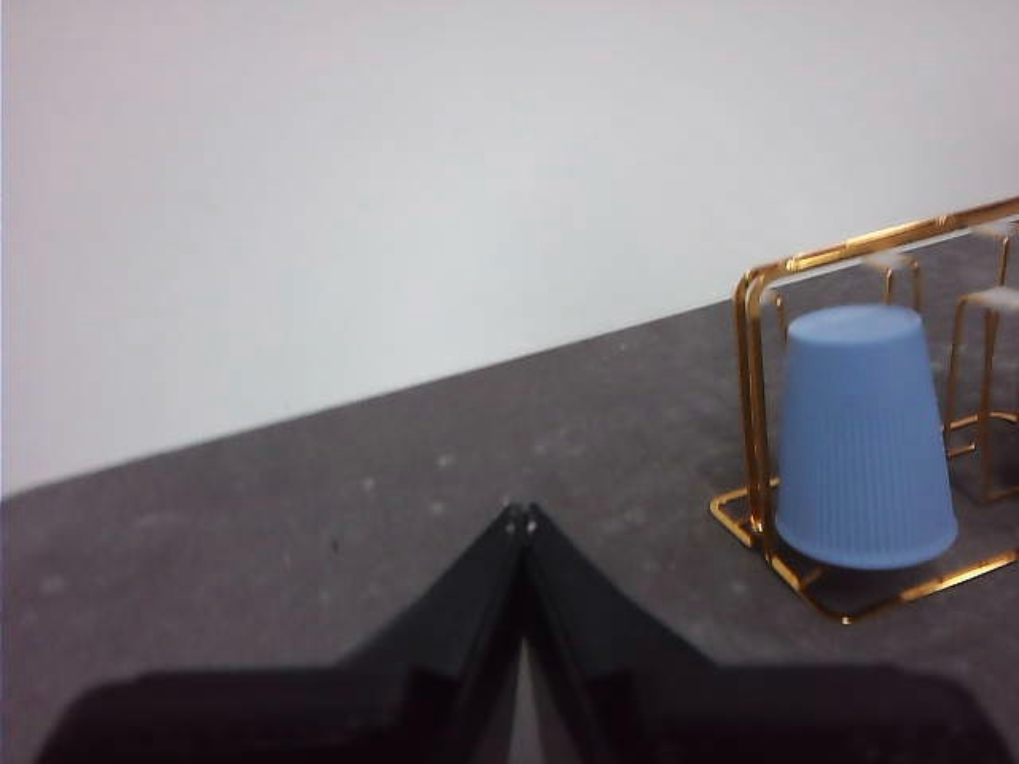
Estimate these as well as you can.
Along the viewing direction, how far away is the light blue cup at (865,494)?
Roughly 0.330 m from the viewpoint.
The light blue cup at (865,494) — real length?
Approximately 0.124 m.
